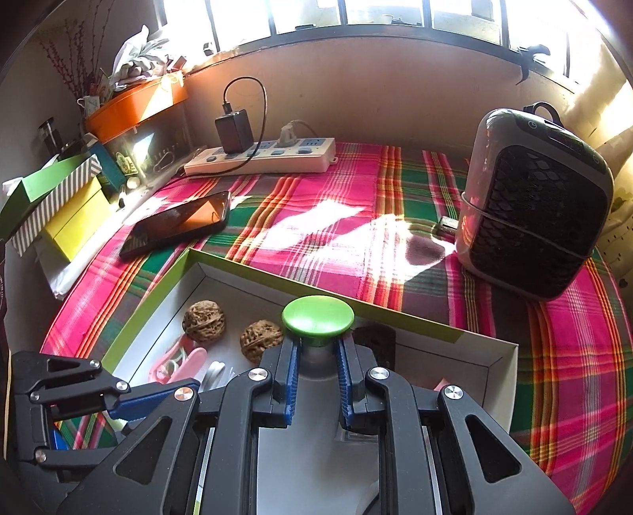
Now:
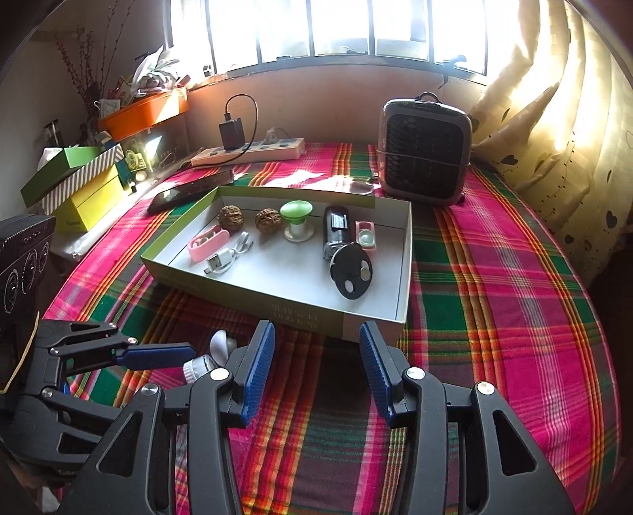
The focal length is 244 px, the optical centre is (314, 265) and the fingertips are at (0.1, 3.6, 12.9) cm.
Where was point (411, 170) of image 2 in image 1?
[513, 246]
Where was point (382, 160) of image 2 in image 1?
[473, 220]
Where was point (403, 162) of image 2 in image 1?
[507, 235]
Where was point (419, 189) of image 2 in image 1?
[516, 277]
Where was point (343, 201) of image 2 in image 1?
[393, 321]
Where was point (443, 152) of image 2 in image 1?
[568, 229]
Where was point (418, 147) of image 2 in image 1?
[534, 213]
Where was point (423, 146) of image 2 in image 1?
[543, 213]
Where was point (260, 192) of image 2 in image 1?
[250, 274]
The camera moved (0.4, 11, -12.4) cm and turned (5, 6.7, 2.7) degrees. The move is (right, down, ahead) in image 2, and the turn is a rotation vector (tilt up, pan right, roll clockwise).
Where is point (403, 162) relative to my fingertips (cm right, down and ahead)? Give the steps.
In image 1: (507, 235)
Lens distortion: too large to triangulate
Depth by eye ~ 26.4 cm
Right of the camera ~ 10.8 cm
Down from the camera ~ -12.5 cm
Offset = (right, down, depth) - fingertips = (10.8, -12.5, 26.4) - (0.1, 3.6, 12.9) = (10.7, -16.1, 13.5) cm
Is that point where the fingertips would close? no
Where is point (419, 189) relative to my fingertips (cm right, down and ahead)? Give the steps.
In image 1: (516, 277)
Lens distortion: too large to triangulate
Depth by eye ~ 27.4 cm
Right of the camera ~ 13.0 cm
Down from the camera ~ -9.5 cm
Offset = (right, down, depth) - fingertips = (13.0, -9.5, 27.4) - (0.1, 3.6, 12.9) = (12.9, -13.1, 14.5) cm
Is that point where the fingertips would close? no
